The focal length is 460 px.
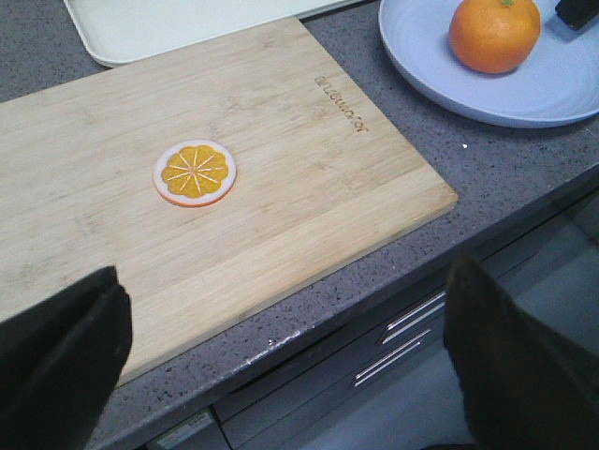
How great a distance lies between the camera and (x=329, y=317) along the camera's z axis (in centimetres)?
28.6

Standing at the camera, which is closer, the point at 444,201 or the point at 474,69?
the point at 444,201

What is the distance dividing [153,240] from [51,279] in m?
0.063

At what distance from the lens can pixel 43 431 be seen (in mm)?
73

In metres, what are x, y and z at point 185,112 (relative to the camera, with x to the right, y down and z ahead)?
(-0.090, -0.072, 0.361)

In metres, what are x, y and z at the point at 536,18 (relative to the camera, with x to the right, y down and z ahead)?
(0.196, -0.154, 0.383)

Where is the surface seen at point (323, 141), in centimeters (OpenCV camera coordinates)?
(1.8, -4.8, 35.2)

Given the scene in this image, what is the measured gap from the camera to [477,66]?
402 mm

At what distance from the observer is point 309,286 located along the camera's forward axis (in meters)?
0.296

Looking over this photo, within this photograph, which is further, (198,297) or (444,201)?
(444,201)

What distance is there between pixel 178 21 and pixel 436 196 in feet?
0.972

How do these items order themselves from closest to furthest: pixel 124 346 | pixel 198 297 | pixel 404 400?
1. pixel 124 346
2. pixel 198 297
3. pixel 404 400

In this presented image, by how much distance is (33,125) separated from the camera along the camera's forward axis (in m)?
0.343

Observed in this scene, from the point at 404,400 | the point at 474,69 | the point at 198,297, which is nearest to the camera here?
the point at 198,297

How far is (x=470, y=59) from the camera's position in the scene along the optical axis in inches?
15.73

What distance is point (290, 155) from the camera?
0.344 m

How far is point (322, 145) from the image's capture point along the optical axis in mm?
350

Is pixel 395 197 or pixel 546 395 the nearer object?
pixel 546 395

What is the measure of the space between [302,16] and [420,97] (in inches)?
5.64

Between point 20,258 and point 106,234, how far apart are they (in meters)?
0.051

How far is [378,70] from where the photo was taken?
1.379 ft

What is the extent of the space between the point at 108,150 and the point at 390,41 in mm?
260

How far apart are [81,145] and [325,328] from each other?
21.7 centimetres
